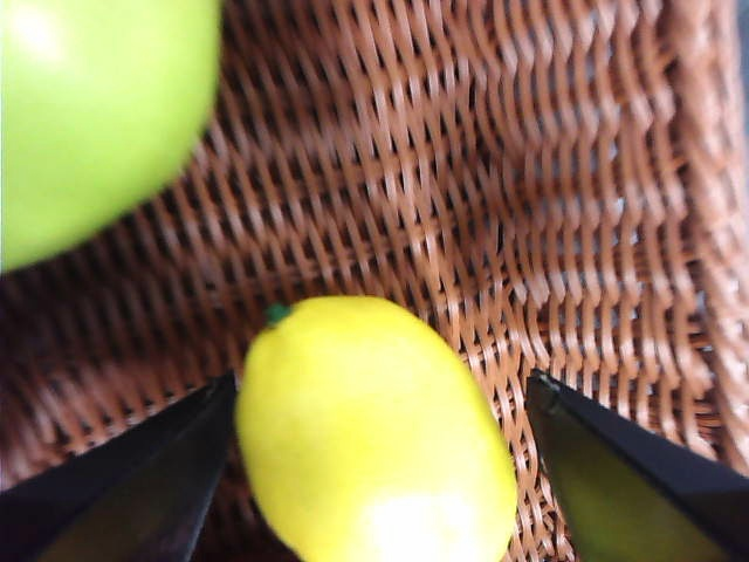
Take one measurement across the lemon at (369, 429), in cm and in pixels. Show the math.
Actual size: about 5.7 cm
Edge pixels: (236, 429), (499, 429)
Apparent size = 499 - 236 = 263 px
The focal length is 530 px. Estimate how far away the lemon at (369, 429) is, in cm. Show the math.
Depth = focal length * actual size / apparent size = 530 * 5.7 / 263 = 11.5 cm
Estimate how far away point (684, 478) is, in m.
0.08
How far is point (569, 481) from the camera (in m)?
0.11
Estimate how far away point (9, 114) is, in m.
0.07
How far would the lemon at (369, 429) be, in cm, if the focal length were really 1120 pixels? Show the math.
Depth = focal length * actual size / apparent size = 1120 * 5.7 / 263 = 24.3 cm
